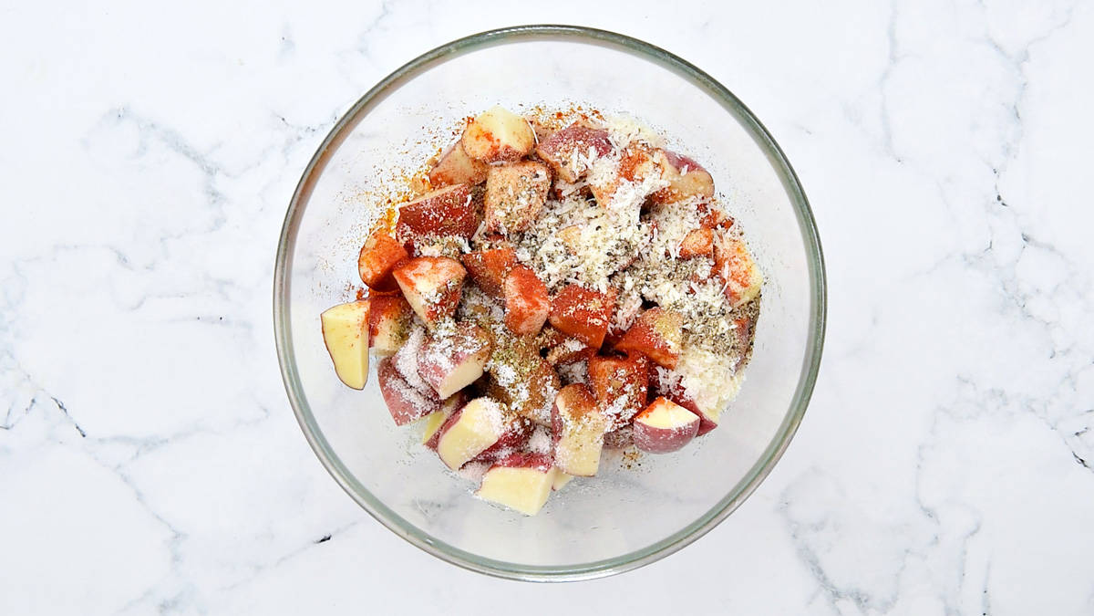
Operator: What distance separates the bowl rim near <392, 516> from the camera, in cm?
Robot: 54.4
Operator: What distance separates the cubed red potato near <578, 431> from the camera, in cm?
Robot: 51.6
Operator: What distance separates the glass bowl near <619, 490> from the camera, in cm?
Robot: 56.9
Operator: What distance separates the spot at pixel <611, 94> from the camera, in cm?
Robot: 57.3
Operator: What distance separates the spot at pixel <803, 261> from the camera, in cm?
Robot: 54.6
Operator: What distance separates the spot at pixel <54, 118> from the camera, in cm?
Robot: 62.3
